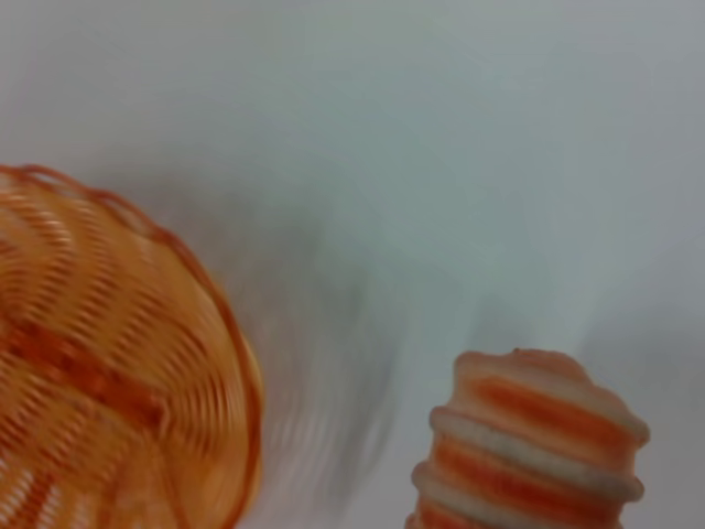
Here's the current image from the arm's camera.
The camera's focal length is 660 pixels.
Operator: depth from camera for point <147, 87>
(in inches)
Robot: 12.0 inches
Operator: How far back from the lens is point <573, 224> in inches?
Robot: 10.2 inches
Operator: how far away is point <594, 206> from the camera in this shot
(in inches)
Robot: 10.2 inches
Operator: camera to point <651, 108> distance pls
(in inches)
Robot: 10.2 inches
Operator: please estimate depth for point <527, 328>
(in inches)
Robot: 10.0 inches
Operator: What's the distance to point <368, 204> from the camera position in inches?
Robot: 10.9 inches
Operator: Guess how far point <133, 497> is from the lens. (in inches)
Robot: 10.7 inches
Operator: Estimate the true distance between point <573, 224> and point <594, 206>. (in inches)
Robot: 0.4 inches
